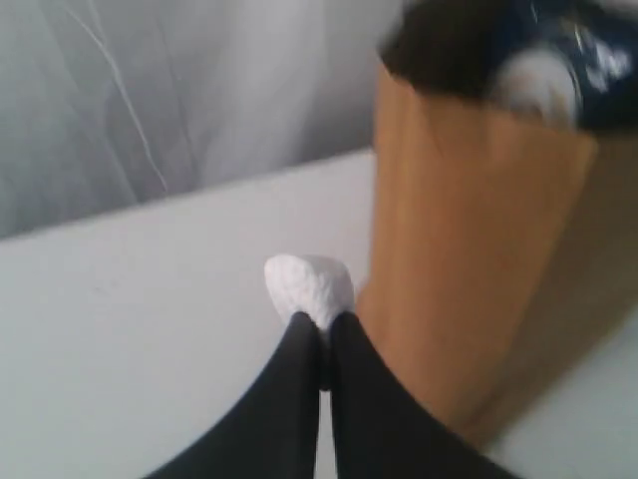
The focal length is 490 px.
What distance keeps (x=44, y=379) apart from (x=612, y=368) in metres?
0.47

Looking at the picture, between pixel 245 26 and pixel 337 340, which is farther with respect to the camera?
pixel 245 26

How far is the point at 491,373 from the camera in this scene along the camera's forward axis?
0.950ft

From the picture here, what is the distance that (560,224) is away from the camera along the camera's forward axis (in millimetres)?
198

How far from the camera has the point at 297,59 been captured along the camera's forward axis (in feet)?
1.79

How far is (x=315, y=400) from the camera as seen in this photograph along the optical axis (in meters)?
0.09

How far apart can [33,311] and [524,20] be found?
0.45 m

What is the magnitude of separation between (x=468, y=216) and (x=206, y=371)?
0.28 metres

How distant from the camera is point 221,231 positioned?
508 mm

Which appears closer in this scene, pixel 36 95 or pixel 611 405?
pixel 611 405

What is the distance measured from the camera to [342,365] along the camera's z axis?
0.09 metres

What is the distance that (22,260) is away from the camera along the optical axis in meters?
0.47

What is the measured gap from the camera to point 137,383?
0.40m

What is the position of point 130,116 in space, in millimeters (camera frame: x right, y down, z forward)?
(-203, -109, 533)

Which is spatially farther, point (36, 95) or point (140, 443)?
point (36, 95)

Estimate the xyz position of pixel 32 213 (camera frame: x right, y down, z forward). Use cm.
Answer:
(-33.3, -0.5, 57.9)

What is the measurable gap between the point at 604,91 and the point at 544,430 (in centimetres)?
28.2

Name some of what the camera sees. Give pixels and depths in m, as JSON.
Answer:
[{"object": "bag wall", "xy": [478, 259], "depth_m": 0.230}]
